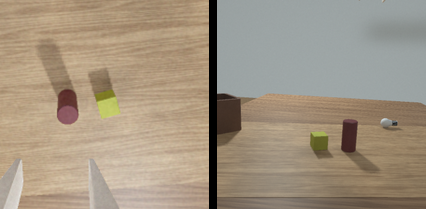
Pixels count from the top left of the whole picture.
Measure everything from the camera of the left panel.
### Need to know the nearer one: the spot at (145, 27) or the spot at (104, 125).
In the depth comparison of the spot at (145, 27) and the spot at (104, 125), the closer one is the spot at (145, 27).

### Which object, the cylinder at (67, 107) or the spot at (50, 200), has more distance to the camera?
As for the cylinder at (67, 107) and the spot at (50, 200), the farther away is the spot at (50, 200).

### The spot at (104, 125) from the cube at (107, 104), distance (millimeters)? No need to be exact.
The direct distance between the spot at (104, 125) and the cube at (107, 104) works out to 65 mm.

### Between the spot at (189, 26) and the spot at (48, 170), what's closest to the camera?
When the spot at (189, 26) and the spot at (48, 170) are compared by distance to the camera, the closer is the spot at (189, 26).

### From where this photo was taken, how far away is the cube at (107, 104) (millimeters)? No need to be exact.
In camera coordinates, the cube at (107, 104) has a depth of 421 mm.

